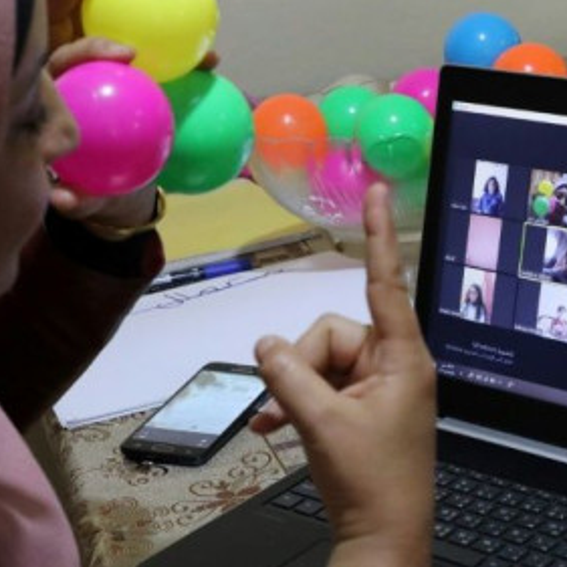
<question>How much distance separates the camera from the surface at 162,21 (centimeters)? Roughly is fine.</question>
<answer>176</answer>
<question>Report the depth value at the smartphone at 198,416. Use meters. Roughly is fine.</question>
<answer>1.74</answer>
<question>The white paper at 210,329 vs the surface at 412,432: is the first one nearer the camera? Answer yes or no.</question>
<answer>No.</answer>
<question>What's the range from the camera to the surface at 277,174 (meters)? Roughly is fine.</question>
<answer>1.95</answer>
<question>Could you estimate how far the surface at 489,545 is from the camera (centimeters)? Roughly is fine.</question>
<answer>154</answer>
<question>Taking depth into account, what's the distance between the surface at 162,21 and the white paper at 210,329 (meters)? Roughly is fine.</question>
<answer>0.26</answer>
